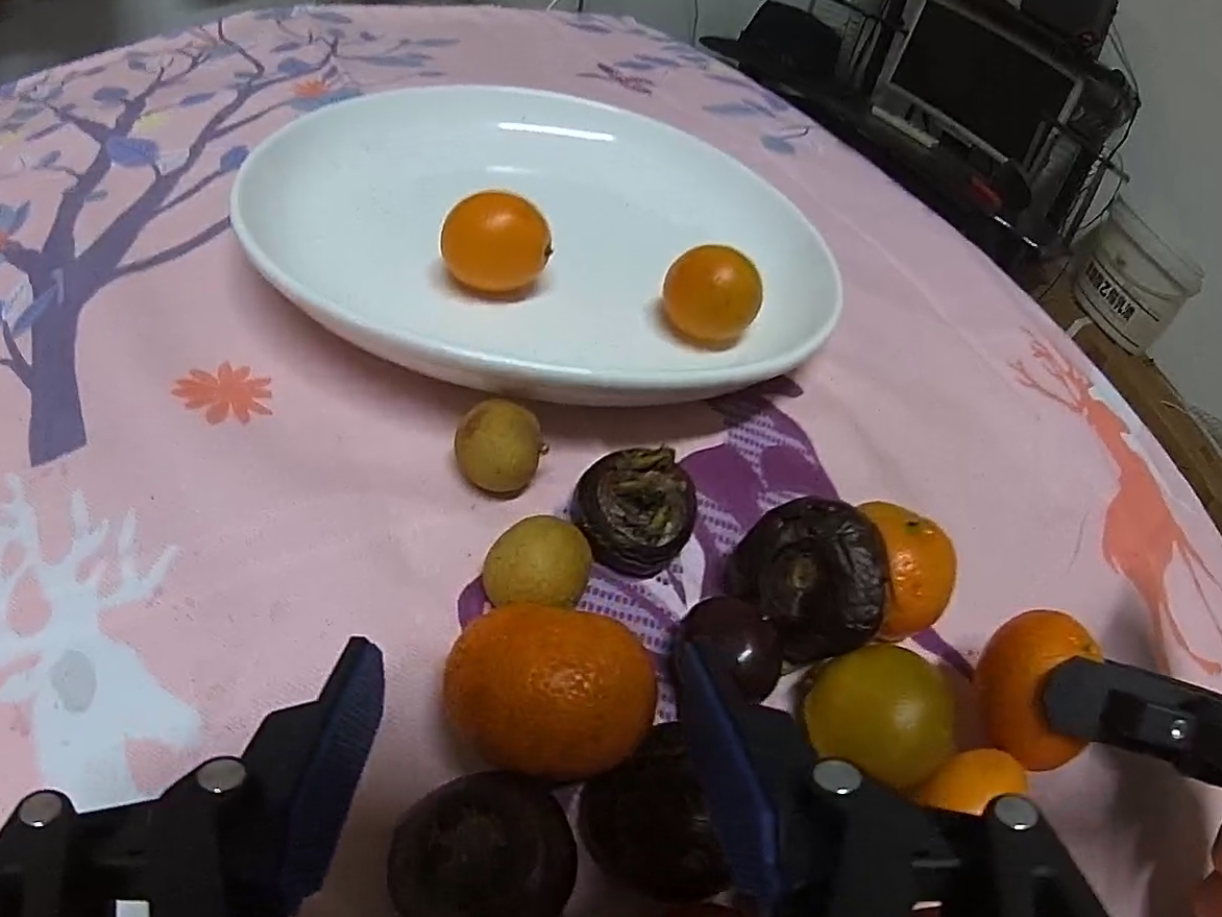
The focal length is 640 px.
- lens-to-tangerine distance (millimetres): 114
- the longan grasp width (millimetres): 24
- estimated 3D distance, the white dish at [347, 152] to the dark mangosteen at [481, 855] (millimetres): 296
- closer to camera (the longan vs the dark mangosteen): dark mangosteen
